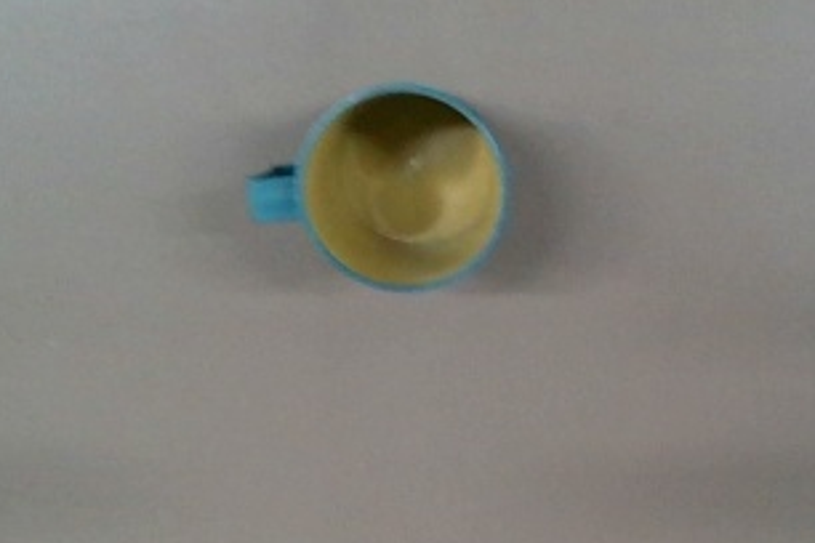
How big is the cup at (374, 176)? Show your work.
Physical size ≈ 9.2 cm
Endpoints: (325, 118), (459, 277)
Size in pixels = √((459 − 325)² + (277 − 118)²) = 208 px
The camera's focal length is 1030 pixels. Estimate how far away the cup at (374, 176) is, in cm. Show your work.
Depth = focal length × physical size / size in pixels = 1030 × 9.2 / 208 = 45.6 cm
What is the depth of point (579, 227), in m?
0.50
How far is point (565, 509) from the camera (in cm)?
54.6
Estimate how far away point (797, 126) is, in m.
0.49
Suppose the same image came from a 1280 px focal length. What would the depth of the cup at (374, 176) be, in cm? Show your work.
Depth = focal length × physical size / size in pixels = 1280 × 9.2 / 208 = 56.6 cm
